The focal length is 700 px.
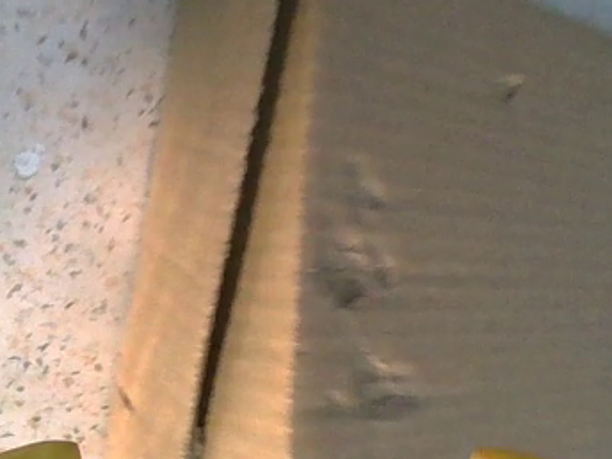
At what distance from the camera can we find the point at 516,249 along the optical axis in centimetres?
21.1

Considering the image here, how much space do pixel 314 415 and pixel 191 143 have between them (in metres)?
0.08

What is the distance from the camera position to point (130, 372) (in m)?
0.20

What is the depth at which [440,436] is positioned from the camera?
19.1cm

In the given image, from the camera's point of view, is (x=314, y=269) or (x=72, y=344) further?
(x=72, y=344)

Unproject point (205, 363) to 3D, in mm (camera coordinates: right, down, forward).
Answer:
(-25, 33, 170)

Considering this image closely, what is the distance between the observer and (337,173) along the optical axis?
6.55 inches

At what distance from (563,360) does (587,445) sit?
36 millimetres

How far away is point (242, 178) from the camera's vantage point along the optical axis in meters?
0.17

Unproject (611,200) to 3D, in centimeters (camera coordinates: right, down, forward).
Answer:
(10.6, -1.0, 24.6)

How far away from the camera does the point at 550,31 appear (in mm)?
222

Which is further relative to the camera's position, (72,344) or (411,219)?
(72,344)

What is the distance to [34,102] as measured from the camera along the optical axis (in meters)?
0.19

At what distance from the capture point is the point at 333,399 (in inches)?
6.55

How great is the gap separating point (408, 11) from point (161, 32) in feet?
0.24
